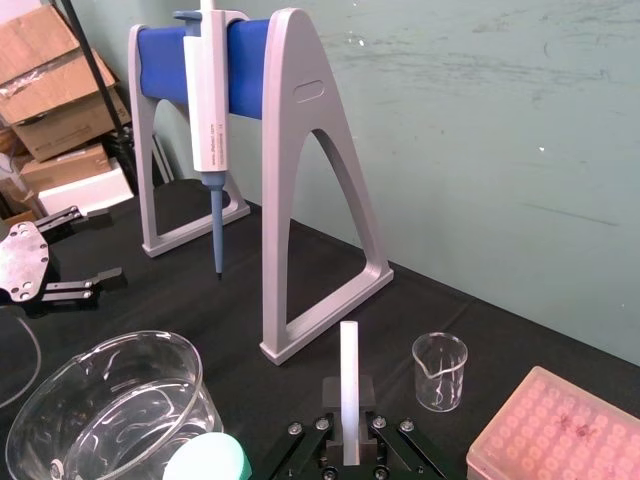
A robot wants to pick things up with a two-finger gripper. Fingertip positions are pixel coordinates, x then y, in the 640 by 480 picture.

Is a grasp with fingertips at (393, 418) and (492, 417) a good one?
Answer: No

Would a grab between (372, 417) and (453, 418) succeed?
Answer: No

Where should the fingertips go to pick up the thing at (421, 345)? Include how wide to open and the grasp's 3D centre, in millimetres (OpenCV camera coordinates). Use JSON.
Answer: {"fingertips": [[398, 371], [478, 382]], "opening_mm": 60, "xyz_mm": [88, 101, 305]}

